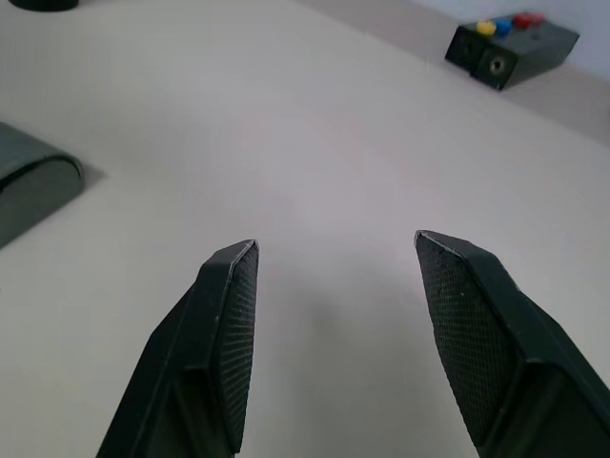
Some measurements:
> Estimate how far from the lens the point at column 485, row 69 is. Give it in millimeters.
383
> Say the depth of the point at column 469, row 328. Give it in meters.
0.070
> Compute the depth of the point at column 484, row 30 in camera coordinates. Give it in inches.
14.7
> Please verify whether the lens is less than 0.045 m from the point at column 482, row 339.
nope
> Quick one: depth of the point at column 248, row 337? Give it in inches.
3.2
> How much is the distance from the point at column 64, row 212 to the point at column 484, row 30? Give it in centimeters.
40.5
